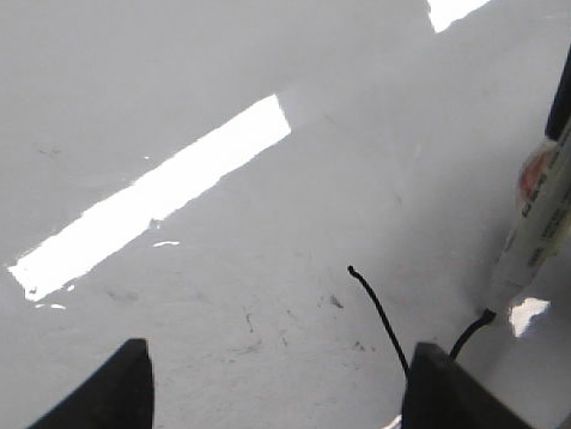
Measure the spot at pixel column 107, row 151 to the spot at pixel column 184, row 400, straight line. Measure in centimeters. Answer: 11.1
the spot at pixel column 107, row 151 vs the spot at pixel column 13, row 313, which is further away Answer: spot at pixel column 107, row 151
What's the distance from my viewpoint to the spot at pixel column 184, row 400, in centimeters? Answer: 21.4
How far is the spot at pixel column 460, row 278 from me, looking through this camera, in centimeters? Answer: 25.6
